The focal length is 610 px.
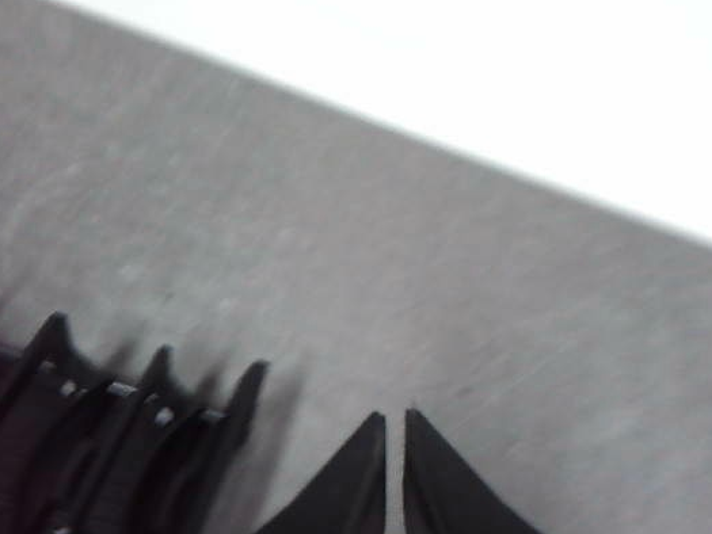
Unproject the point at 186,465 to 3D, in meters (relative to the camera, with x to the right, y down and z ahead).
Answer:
(-0.096, 0.114, 0.353)

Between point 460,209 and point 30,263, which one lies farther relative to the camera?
point 460,209

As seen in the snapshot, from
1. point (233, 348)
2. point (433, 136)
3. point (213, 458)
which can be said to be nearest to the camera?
point (213, 458)

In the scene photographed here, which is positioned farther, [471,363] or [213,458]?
[471,363]

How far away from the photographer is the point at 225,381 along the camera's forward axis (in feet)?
1.34

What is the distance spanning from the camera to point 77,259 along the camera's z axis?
44.3cm

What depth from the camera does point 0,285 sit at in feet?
1.36

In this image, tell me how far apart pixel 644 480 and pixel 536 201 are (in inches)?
11.84

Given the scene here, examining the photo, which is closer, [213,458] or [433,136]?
[213,458]

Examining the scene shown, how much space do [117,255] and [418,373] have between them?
235 mm

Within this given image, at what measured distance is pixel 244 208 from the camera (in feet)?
1.70

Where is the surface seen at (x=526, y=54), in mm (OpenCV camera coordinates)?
(159, -197, 567)

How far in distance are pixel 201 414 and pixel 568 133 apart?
1.476ft

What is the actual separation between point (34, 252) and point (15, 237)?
1.9cm

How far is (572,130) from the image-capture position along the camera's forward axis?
608 mm

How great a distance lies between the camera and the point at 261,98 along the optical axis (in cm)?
62.2

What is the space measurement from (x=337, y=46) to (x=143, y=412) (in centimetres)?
40.4

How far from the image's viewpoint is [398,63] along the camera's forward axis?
23.71 inches

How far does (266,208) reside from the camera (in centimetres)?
52.6

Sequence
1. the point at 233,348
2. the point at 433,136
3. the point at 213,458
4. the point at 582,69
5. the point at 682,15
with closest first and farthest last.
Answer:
1. the point at 213,458
2. the point at 233,348
3. the point at 682,15
4. the point at 582,69
5. the point at 433,136

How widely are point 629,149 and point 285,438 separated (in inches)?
17.71

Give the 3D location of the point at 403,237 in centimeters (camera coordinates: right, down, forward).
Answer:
(4.2, -2.6, 54.5)

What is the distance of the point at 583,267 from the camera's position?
58.3cm
